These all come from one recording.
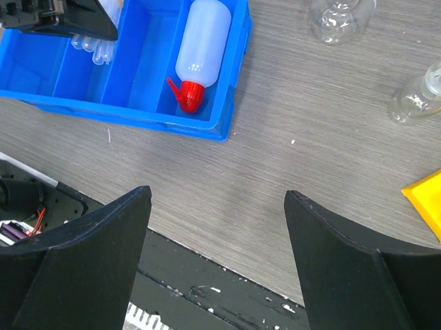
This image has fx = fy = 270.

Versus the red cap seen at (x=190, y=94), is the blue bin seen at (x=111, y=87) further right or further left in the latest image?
left
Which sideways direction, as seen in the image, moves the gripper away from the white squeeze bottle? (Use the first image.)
right
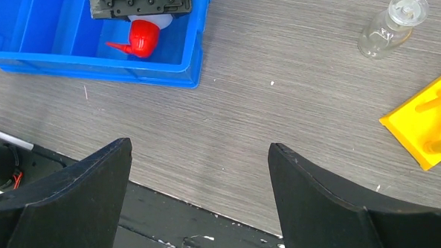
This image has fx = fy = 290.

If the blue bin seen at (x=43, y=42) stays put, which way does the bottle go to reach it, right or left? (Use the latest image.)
left
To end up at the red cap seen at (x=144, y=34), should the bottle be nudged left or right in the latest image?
left
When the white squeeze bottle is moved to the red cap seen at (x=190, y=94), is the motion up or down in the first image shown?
down
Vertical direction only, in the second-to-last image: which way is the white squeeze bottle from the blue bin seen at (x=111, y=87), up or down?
up
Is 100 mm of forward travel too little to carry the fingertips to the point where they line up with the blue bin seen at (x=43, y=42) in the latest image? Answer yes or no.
yes
